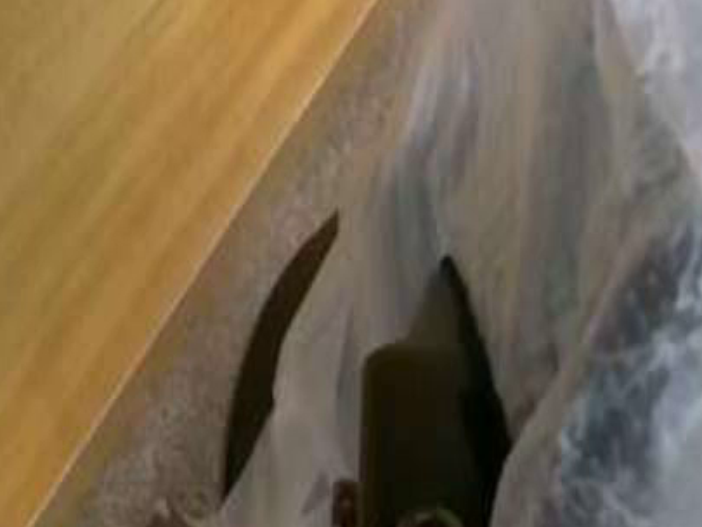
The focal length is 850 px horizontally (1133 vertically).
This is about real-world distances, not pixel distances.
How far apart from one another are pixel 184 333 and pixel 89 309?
69 millimetres

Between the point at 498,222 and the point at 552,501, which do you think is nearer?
the point at 552,501

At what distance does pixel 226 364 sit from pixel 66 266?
0.116 m

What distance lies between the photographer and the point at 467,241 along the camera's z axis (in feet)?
0.438

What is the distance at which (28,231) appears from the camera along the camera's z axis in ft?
0.988

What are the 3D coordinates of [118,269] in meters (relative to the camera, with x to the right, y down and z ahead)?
(-0.083, 0.002, 0.307)

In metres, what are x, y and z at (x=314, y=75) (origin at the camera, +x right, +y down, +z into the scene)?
(-0.015, -0.058, 0.353)

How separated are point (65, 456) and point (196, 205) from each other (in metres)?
0.084

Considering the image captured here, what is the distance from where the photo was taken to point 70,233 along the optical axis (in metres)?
0.305

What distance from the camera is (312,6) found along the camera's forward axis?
36.0 centimetres

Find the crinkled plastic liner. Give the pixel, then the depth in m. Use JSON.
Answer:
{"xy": [675, 226], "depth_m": 0.089}

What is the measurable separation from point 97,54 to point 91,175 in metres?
0.038

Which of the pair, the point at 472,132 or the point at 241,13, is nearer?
the point at 472,132

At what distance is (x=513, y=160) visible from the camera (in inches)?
4.81

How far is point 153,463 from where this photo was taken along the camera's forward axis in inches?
15.12

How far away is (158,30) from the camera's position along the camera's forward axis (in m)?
0.337

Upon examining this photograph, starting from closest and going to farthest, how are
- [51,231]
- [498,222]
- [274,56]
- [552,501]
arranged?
[552,501] → [498,222] → [51,231] → [274,56]

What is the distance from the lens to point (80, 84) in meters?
0.322
